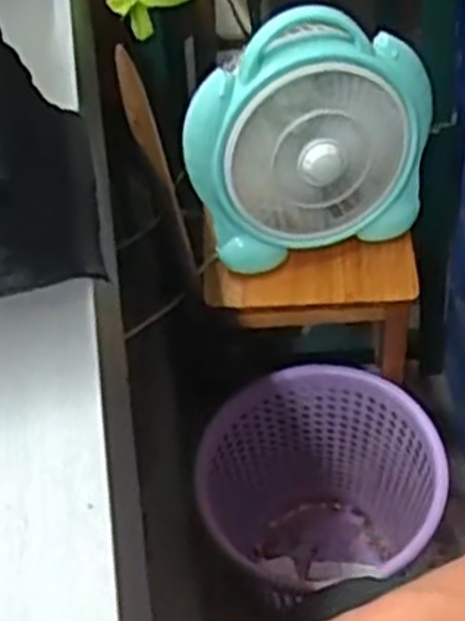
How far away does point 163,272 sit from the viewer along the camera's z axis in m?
1.11

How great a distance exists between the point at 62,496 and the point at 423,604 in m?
0.22

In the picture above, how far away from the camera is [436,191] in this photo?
1126mm

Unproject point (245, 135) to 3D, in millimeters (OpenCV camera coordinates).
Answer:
(14, -166, 893)

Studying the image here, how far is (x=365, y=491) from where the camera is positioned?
1.20 m

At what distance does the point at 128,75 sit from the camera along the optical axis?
2.412 ft

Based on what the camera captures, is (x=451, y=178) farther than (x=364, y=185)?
Yes

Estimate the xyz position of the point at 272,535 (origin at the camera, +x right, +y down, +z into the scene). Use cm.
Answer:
(5.4, 30.7, 121.8)

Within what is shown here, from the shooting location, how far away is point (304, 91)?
0.89 meters

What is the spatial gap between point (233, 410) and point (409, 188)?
31.7cm

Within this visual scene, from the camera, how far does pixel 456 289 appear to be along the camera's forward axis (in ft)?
4.07

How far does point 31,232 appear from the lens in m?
0.51

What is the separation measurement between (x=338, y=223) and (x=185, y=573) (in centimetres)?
45.0

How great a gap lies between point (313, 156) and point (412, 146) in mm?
109

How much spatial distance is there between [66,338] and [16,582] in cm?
14.5

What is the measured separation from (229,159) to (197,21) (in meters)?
0.67

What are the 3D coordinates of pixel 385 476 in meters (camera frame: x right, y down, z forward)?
(0.200, 0.217, 1.164)

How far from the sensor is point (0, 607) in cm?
44.3

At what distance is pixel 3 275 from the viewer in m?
0.54
